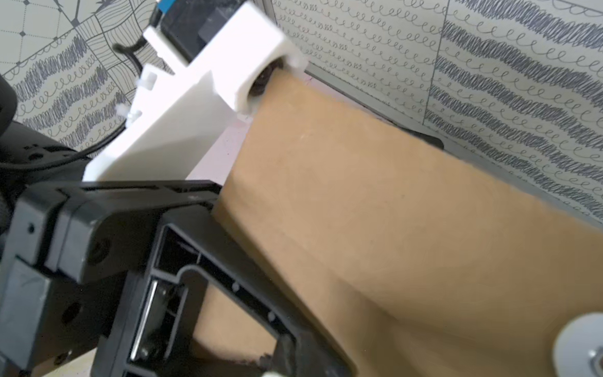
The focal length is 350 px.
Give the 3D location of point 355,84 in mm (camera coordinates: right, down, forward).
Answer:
(108, -200, 695)

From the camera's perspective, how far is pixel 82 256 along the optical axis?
0.318 ft

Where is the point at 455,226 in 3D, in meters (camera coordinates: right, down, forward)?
(0.045, 0.010, 0.104)

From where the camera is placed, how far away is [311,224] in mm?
120

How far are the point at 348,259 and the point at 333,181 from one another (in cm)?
2.4

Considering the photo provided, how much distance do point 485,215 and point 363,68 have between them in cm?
59.4

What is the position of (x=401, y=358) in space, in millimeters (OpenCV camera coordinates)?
(31, 49, 114)

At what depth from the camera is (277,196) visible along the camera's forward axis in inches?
4.89

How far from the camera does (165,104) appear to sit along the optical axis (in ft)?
0.390

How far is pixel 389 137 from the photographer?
10.8cm

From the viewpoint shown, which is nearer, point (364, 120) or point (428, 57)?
point (364, 120)

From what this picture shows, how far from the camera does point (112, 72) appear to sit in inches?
22.29

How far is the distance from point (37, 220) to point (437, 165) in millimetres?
117

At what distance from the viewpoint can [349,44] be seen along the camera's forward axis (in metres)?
0.624

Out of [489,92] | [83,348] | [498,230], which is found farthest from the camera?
[489,92]

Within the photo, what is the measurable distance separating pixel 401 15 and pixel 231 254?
490 millimetres

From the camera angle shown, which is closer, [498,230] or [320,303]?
[498,230]

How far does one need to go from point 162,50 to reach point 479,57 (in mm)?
462

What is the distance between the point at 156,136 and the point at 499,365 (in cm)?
13.0

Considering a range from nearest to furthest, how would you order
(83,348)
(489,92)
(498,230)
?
(498,230) → (83,348) → (489,92)

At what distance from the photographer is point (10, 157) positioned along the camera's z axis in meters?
0.147

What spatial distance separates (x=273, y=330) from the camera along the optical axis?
11.8 centimetres
